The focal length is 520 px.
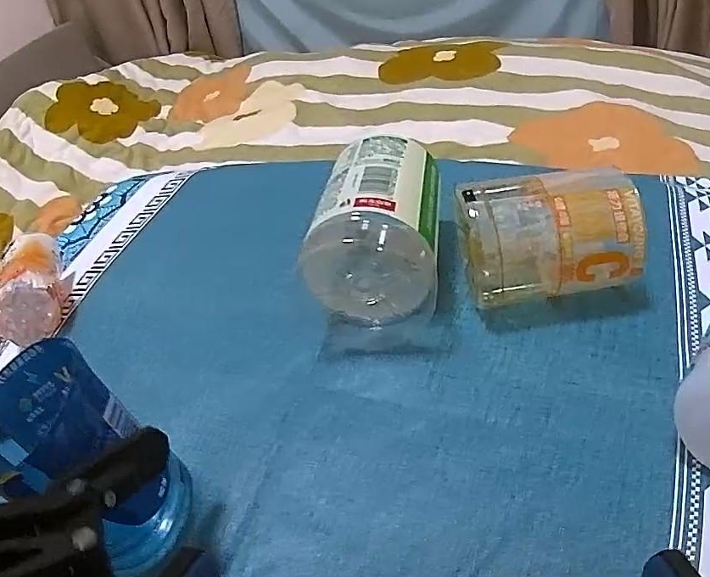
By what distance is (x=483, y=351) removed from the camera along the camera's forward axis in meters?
0.230

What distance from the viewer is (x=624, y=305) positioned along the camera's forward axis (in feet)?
0.759

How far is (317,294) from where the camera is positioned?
0.251m

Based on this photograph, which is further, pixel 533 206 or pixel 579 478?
pixel 533 206

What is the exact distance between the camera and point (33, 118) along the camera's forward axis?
1.117m

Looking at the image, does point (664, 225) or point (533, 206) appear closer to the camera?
point (533, 206)

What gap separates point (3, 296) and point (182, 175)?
0.712 feet

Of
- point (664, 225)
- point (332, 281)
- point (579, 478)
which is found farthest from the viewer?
point (664, 225)

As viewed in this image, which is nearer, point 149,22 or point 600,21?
point 600,21

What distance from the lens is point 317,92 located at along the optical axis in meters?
1.045

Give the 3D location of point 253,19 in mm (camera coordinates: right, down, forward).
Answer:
(-356, -913, 1557)

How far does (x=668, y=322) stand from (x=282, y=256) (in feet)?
0.740

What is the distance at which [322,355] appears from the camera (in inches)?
9.94

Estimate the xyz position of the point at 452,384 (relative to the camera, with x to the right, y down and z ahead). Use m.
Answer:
(0.042, 0.042, 0.221)

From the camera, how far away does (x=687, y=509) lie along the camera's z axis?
150 mm

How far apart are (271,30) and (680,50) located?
1.218m

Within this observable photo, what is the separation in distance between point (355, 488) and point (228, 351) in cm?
11.4

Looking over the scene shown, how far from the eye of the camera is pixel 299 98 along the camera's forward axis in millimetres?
1040

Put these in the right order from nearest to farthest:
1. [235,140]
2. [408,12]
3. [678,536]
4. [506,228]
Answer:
[678,536] < [506,228] < [235,140] < [408,12]

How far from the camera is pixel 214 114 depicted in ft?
3.808

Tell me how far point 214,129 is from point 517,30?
90.7 cm

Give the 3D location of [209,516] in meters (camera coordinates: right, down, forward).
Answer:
(-0.065, 0.093, 0.201)

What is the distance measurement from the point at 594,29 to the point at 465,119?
2.713 feet
